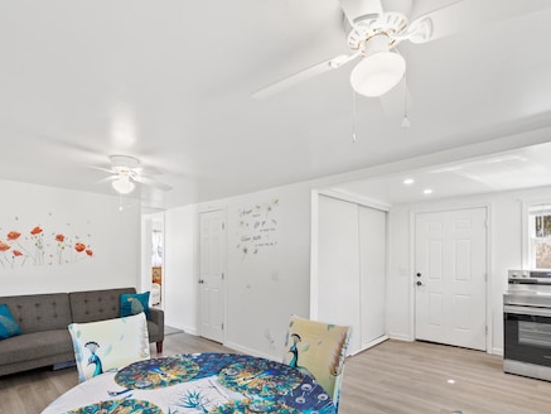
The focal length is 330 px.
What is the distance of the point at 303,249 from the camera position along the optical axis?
3.83 metres

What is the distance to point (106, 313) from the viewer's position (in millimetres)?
4079

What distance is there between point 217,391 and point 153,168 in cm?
249

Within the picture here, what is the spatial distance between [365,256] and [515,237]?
186 centimetres

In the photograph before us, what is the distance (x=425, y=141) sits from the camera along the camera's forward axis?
274 centimetres

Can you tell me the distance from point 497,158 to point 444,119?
84cm

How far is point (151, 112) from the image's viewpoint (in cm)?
207

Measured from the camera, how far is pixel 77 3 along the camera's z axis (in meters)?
1.22

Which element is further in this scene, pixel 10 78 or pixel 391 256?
pixel 391 256

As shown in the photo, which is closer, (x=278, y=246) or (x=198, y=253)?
(x=278, y=246)

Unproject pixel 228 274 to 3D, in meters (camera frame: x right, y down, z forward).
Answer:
(-0.69, 0.99, 4.59)

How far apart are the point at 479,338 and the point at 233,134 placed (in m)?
4.39

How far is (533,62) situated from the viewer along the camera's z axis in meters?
1.72

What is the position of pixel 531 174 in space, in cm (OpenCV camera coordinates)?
(271, -31, 382)

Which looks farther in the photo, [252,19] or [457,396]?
[457,396]

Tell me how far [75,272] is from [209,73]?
12.1 feet

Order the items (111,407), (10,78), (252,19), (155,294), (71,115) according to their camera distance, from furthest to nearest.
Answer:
(155,294) > (71,115) > (10,78) > (252,19) > (111,407)

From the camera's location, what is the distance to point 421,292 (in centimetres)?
509

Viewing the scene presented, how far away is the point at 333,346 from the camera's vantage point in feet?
6.04

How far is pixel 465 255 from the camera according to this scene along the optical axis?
4.82m

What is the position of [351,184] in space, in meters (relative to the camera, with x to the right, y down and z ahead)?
(0.85, -0.23, 3.95)

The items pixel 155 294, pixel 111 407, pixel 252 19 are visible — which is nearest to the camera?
pixel 111 407

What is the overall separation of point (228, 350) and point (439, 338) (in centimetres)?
309
